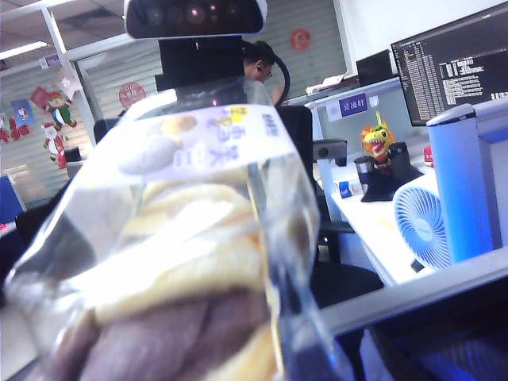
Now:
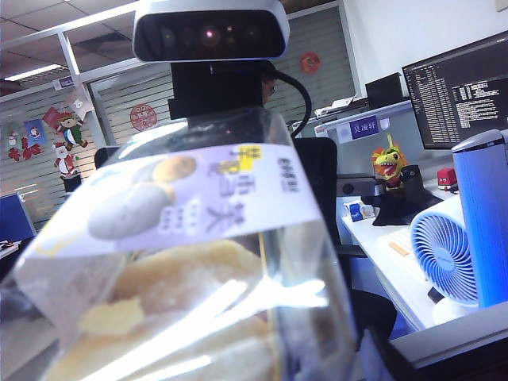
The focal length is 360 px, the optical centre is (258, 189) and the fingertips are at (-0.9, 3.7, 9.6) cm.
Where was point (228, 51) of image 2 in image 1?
[212, 28]
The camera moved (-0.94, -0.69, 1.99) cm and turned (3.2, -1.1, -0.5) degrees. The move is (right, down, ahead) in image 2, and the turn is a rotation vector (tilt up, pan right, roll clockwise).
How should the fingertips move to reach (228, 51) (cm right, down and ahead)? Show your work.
Same point in image 1: (212, 28)
Lens distortion: small
With the camera's turn undone = (212, 28) rotated by (-3.2, 1.1, 0.5) degrees = (221, 52)
Shift in x = 221 - 228 = -7 px, too small to triangulate
Depth by eye ~ 17.7 cm
Right of the camera = (x - centre x) * depth / focal length = (228 - 258) * 17.7 / 360 = -1.5 cm
Down from the camera = (y - centre y) * depth / focal length = (51 - 189) * 17.7 / 360 = -6.8 cm
From the fingertips = (right, down, depth) - fingertips = (-1.5, -6.8, 17.7) - (-0.9, 3.7, 9.6) = (-0.6, -10.5, 8.1) cm
Between the fingers? no
